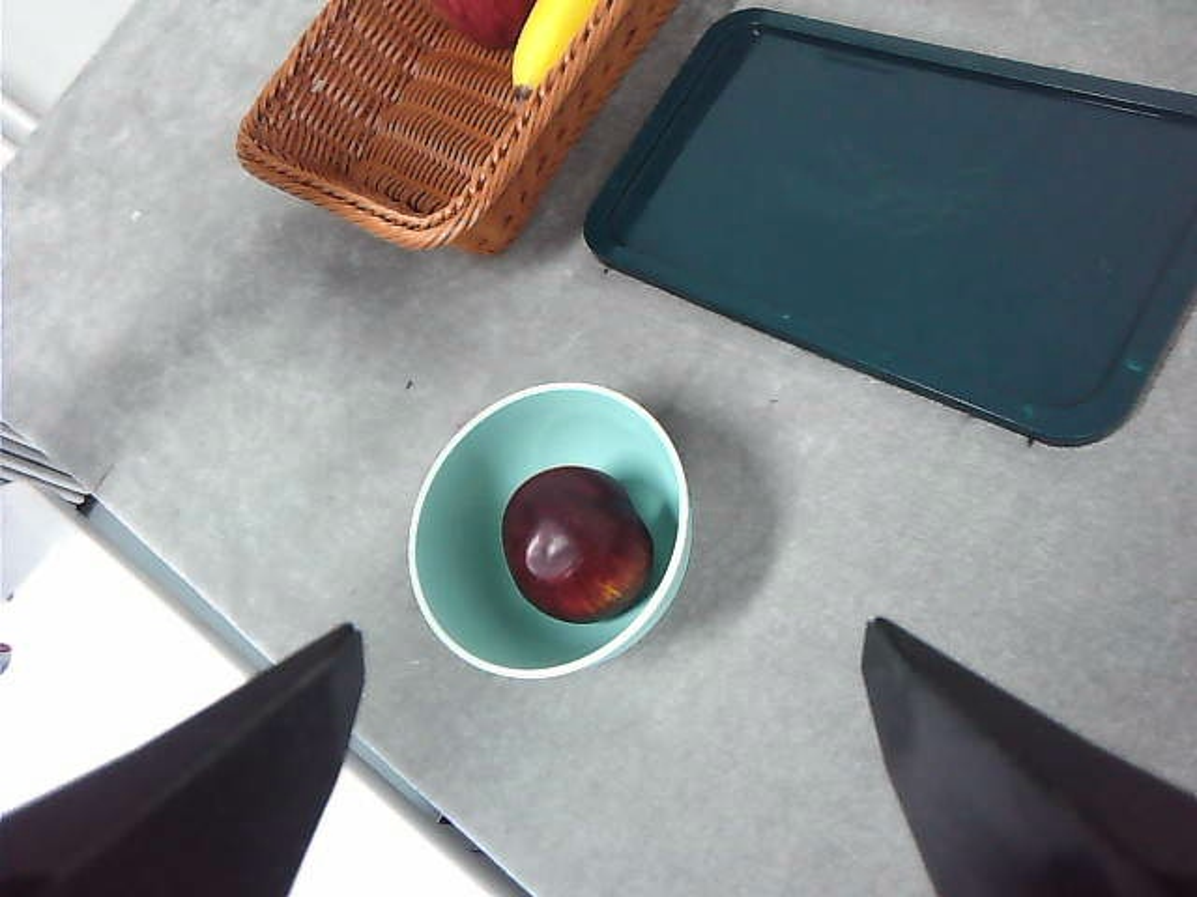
Please work out how wide the dark maroon plum at pixel (576, 542) is. Approx. 60 millimeters.
At what distance from the camera does the yellow banana at pixel (552, 38) appear? Approx. 434 millimeters.
Which is the far one, the dark green tray at pixel (898, 208) or the wicker basket at pixel (421, 131)? The wicker basket.
What's the range from the camera to the dark maroon plum at pixel (576, 542)? Approx. 324 millimeters.
